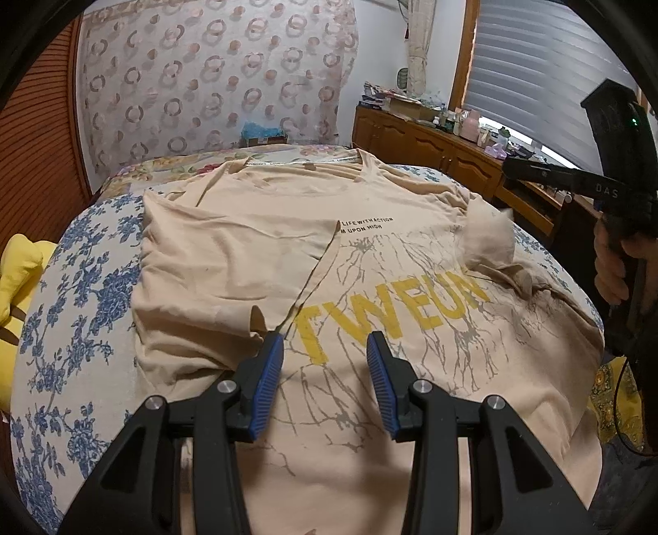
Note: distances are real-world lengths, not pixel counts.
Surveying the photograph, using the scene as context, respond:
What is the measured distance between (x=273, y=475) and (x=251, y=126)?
2130mm

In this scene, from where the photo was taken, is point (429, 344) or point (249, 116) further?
point (249, 116)

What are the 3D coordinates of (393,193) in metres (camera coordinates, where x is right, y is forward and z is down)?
(0.093, 0.331, -0.111)

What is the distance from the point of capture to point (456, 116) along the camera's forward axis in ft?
4.78

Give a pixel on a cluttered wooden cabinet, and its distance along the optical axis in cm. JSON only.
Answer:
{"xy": [432, 144], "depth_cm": 140.3}

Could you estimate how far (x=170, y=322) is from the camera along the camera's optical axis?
0.391ft

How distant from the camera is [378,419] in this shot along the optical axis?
0.11 metres

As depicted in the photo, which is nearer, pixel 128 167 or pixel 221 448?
pixel 221 448

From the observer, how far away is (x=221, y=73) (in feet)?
4.32

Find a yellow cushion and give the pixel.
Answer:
[16,271]

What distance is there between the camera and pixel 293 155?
4.085ft

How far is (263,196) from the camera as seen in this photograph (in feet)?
0.90

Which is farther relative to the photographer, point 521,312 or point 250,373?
point 521,312

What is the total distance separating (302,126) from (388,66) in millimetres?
1075

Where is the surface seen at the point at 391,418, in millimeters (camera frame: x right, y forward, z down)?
(21, 70, 46)

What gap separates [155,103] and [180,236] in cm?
194.3

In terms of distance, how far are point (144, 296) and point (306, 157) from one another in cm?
126.1

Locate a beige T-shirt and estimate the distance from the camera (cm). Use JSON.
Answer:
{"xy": [255, 246], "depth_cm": 20.7}

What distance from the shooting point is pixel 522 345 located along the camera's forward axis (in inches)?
6.40

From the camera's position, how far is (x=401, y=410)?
0.228 ft

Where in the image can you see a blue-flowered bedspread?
(69, 309)
